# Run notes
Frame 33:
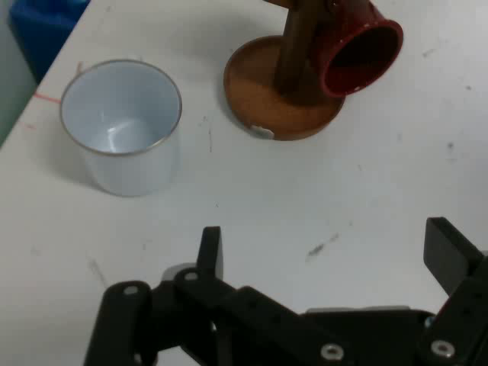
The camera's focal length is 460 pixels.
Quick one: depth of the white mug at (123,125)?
Roughly 19.9in from the viewpoint.
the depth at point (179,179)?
Estimated at 20.0in.
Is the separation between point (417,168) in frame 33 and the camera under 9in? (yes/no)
no
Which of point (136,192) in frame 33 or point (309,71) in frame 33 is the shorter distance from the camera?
Point (136,192) in frame 33 is nearer the lens.
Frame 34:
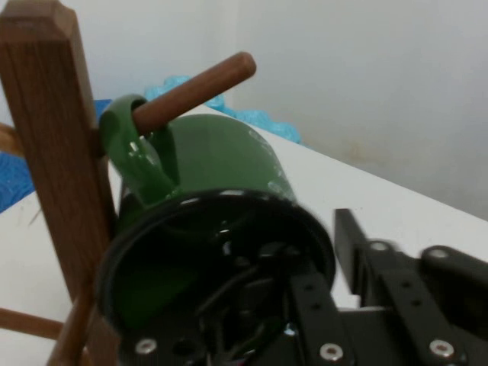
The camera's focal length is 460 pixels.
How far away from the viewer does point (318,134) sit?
Roughly 40.3in.
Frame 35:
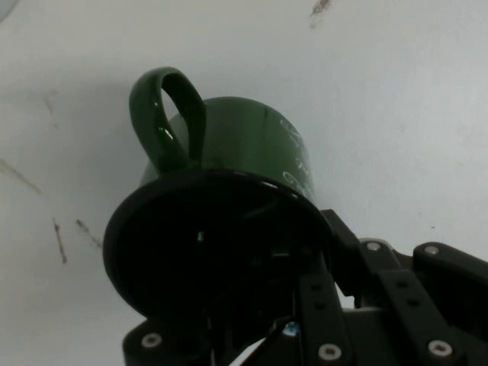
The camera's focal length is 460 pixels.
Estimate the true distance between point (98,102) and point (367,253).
Approximately 7.9in.
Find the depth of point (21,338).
Around 12.3in.
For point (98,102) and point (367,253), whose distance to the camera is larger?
Point (98,102) is farther.
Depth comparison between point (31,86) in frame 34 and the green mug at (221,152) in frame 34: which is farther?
That's the green mug at (221,152) in frame 34.
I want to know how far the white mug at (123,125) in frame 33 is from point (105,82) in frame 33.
2.3in or so.
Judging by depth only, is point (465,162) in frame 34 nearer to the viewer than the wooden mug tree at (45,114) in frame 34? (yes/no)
no
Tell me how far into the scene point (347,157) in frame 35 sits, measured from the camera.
I'd say 11.1in.
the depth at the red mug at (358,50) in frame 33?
Maybe 20.5in.
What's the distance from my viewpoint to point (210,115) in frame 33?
Around 21.8in.
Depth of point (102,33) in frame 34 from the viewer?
29.4in.
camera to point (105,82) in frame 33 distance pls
It's 18.1in away.
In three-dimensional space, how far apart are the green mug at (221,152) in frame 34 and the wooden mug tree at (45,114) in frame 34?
2.5in
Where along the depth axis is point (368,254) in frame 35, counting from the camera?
Maybe 5.6in.
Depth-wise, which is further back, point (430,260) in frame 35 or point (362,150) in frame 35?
Point (362,150) in frame 35 is the farther one.
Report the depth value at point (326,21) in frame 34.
I'd say 34.2in.
